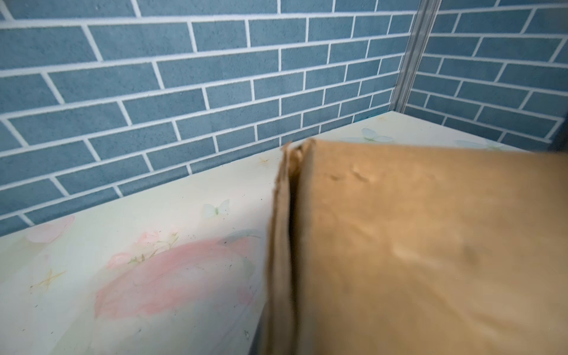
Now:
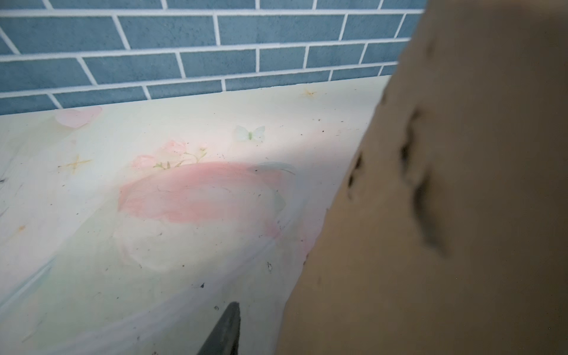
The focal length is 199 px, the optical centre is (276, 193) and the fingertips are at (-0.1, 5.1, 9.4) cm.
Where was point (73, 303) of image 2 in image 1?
out of view
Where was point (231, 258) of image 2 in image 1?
[210, 336]
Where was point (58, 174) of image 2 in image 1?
[31, 295]
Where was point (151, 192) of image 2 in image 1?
[128, 289]
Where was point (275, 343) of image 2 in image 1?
out of view
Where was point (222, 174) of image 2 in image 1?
[195, 253]
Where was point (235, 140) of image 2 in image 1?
[204, 218]
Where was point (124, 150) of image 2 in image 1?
[99, 253]
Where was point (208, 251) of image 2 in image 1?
[188, 335]
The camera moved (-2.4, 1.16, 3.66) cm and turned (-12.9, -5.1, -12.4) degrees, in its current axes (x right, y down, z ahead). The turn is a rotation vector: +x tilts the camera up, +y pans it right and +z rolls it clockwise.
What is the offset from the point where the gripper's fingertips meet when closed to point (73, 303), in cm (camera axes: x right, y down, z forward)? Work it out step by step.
In image 1: out of view, so can't triangulate
Depth by eye ~ 14.2 cm
Right of the camera ~ -14.5 cm
Down from the camera ~ 7.3 cm
Offset = (right, down, depth) - fingertips = (-14.5, 7.3, 14.2) - (-0.1, 5.1, 9.4) = (-14.4, 2.2, 4.8) cm
Is that point where the fingertips would close? no
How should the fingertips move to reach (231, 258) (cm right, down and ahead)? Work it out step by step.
In image 1: (210, 336)
Lens distortion: small
With the camera's turn undone = (210, 336) rotated by (12.9, 5.1, 12.4) degrees = (215, 261)
Parallax in x = 215 - 231 = -16 px
Pixels from centre = 215 - 276 = -61 px
Depth = (focal length * move right - pixels from centre * move ahead) / parallax = (199 * (-2.4) - (-61) * 3.66) / (-16) = (-477.6 - (-223.26)) / (-16) = -254.34 / (-16) = 15.9 cm
Right of the camera ~ -3.5 cm
Down from the camera ~ 4.8 cm
Offset = (right, down, depth) - fingertips = (-3.5, 4.8, 15.9) - (-0.1, 5.1, 9.4) = (-3.4, -0.3, 6.5) cm
Is that point where the fingertips would close? no
